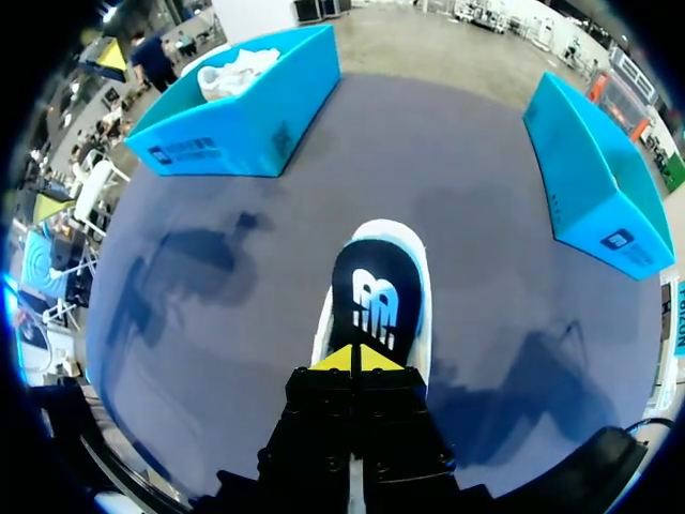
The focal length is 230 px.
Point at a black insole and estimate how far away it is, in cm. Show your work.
Location: (377, 281)
Endpoints: (332, 291), (419, 308)
Apparent size = sqrt((419 - 332)^2 + (308 - 291)^2) = 89 px
Actual size ≈ 5.7 cm
Distance from the camera = focal length * actual size / apparent size = 230 * 5.7 / 89 = 14.7 cm
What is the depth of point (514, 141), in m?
0.289
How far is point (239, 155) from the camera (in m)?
0.251
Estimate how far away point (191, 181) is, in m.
0.313
